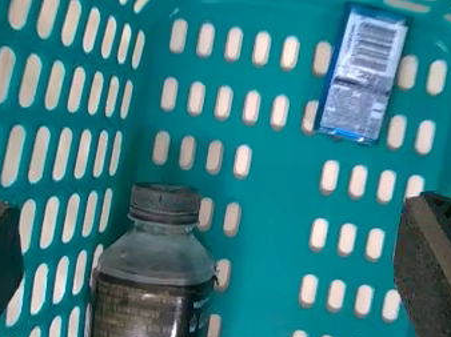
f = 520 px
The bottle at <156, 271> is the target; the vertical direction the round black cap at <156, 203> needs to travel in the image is down.
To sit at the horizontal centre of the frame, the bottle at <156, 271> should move right.
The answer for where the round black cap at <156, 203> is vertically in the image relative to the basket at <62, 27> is down.
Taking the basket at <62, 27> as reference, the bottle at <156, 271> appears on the right side in the photo.
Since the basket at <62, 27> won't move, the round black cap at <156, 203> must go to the left in the image to meet it.
